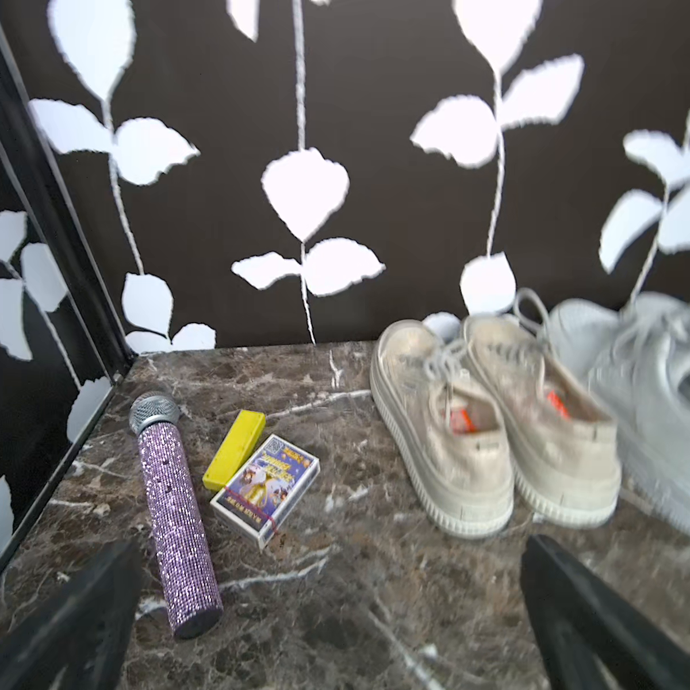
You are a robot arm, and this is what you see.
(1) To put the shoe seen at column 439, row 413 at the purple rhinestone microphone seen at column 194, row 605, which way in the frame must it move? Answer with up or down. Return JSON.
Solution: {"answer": "down"}
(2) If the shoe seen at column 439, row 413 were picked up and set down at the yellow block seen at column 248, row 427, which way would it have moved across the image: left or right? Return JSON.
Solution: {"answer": "left"}
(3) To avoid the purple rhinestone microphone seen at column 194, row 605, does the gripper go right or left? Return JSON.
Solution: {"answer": "right"}
